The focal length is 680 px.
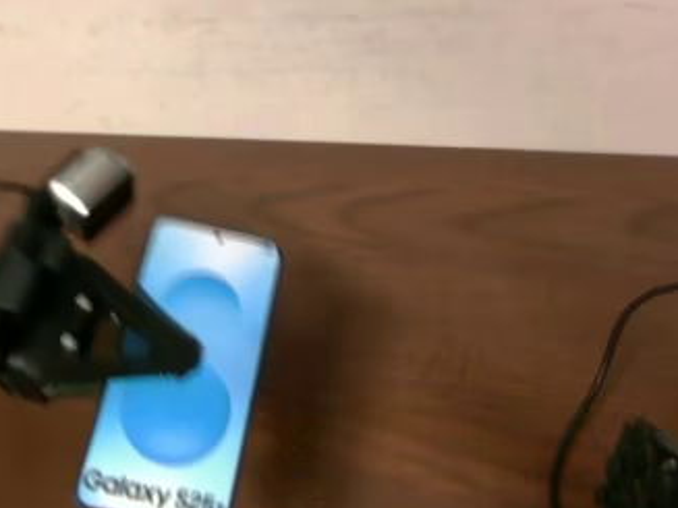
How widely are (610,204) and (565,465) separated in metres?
0.25

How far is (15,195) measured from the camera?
0.73 m

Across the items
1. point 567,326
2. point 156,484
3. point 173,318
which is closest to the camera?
point 156,484

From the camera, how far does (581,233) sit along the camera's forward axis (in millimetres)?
580

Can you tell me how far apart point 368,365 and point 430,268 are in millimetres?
108

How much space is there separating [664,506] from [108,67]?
72.3cm

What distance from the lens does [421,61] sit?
617 millimetres

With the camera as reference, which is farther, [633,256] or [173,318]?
[633,256]

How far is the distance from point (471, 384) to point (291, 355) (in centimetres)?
13.6

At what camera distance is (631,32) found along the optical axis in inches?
21.98

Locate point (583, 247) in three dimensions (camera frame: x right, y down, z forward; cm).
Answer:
(19.4, -0.5, 56.9)

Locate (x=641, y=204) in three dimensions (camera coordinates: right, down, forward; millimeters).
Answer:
(249, -42, 594)

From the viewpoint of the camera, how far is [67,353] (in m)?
0.30

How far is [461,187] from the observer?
63.9cm

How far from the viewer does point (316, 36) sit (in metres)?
0.62

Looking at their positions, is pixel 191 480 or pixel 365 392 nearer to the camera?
pixel 191 480

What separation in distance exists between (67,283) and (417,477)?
0.861 feet

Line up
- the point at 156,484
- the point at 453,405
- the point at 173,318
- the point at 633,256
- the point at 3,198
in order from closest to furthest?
the point at 156,484 → the point at 173,318 → the point at 453,405 → the point at 633,256 → the point at 3,198

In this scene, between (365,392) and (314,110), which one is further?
(314,110)

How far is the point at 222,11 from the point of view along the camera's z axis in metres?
0.63

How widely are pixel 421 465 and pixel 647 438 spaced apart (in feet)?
1.24

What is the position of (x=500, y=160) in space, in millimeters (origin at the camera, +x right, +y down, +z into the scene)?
(149, -88, 657)

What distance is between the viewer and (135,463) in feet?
1.01
